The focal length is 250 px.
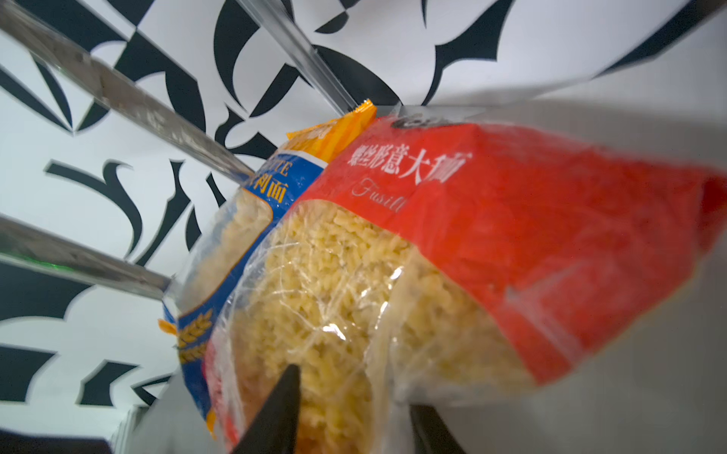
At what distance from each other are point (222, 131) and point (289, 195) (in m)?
0.324

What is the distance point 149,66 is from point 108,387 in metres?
0.548

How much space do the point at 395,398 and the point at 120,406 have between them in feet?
2.320

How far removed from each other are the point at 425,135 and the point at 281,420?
10.6 centimetres

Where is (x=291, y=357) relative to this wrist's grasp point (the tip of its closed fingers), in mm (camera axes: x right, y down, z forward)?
(-25, -1, 11)

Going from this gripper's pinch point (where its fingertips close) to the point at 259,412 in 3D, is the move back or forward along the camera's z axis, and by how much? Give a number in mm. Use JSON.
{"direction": "back", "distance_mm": 25}

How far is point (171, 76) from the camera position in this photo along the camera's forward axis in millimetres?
376

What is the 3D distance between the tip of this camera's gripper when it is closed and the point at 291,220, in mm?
86

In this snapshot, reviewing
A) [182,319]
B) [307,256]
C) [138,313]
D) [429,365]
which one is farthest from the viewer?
[138,313]

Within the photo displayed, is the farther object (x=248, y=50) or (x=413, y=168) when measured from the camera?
(x=248, y=50)

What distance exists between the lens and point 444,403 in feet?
0.234

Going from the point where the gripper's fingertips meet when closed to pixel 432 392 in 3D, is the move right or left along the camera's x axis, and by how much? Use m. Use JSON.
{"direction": "right", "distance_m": 0.024}

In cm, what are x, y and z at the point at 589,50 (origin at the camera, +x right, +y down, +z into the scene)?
(16.9, -11.8, 18.0)

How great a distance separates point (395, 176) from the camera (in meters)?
0.108

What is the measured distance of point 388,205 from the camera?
102 millimetres

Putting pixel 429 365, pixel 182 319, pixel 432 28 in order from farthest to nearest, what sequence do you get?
pixel 432 28
pixel 182 319
pixel 429 365

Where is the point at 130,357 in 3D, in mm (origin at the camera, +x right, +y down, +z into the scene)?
(-423, 230, 487)

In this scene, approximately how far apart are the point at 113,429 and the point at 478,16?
86.5 cm

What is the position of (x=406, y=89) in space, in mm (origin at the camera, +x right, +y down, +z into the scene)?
(75, -176, 344)

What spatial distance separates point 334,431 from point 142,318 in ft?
1.819

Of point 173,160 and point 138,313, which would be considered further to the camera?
point 138,313

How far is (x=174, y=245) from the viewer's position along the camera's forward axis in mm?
460

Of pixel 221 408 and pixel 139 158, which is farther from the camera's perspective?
pixel 139 158

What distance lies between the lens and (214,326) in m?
0.172

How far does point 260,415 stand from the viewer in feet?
0.226

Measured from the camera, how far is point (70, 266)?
9.35 inches

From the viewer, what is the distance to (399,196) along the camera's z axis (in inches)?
3.97
